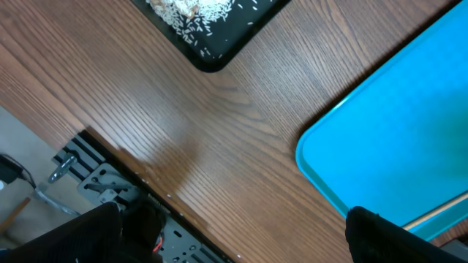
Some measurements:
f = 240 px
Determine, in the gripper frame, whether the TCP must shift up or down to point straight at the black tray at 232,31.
You'd move up.

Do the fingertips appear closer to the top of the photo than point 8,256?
Yes.

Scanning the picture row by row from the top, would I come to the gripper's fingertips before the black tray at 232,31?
No.

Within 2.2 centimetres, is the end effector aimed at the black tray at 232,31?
no

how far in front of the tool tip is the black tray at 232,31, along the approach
Around 10.1 inches forward.

